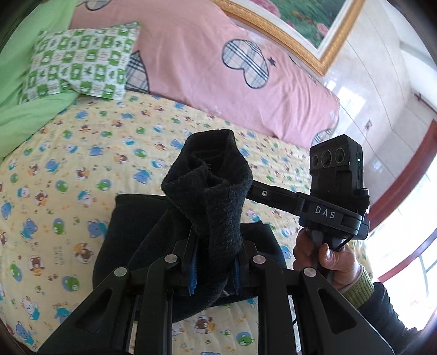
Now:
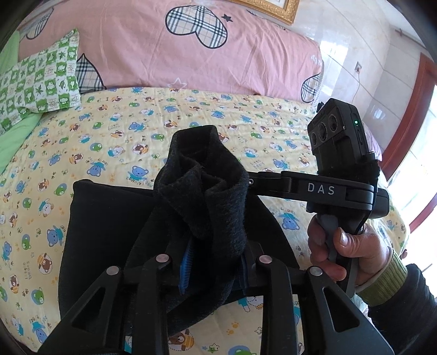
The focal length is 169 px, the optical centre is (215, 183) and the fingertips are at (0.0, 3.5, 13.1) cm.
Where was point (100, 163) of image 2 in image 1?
[146, 172]
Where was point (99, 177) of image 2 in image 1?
[145, 185]
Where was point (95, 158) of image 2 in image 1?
[141, 165]
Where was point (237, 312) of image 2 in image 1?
[245, 307]
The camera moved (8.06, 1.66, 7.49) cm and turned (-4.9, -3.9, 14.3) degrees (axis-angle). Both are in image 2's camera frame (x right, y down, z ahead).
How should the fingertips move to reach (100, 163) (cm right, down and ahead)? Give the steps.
Match in image 1: (146, 172)
Lens distortion: too large to triangulate
Depth by eye: about 24.4 cm
Right of the camera: about -20.0 cm
Down from the camera: about -3.5 cm
Offset = (right, down, depth) - fingertips = (-20.0, -3.5, 24.4) - (0.0, 3.5, 13.1) = (-20.0, -7.0, 11.3) cm
Between the fingers? no
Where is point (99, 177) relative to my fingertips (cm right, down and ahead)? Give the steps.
Match in image 1: (145, 185)
Lens distortion: too large to triangulate
Depth by eye: about 22.8 cm
Right of the camera: about -18.8 cm
Down from the camera: about -1.1 cm
Offset = (right, down, depth) - fingertips = (-18.8, -1.1, 22.8) - (0.0, 3.5, 13.1) = (-18.8, -4.6, 9.7) cm
Between the fingers? no
